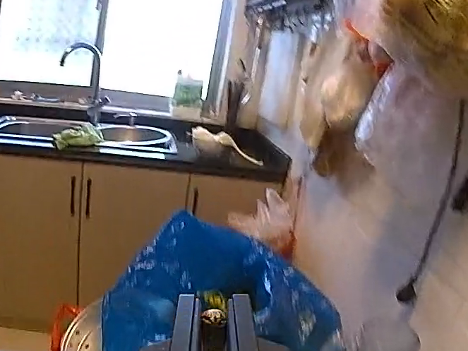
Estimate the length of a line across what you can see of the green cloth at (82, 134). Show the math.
Real size: about 17.1 cm
Edge pixels: (52, 138), (101, 133)
Apparent size = sqrt((101 - 52)^2 + (138 - 133)^2) = 49 px
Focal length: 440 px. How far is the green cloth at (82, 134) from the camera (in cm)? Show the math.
Depth = focal length * real size / apparent size = 440 * 17.1 / 49 = 153.6 cm
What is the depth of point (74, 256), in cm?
149.8
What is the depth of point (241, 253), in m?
0.880
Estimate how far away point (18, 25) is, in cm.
182.0
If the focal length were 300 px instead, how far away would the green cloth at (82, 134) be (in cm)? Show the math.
Depth = focal length * real size / apparent size = 300 * 17.1 / 49 = 104.7 cm
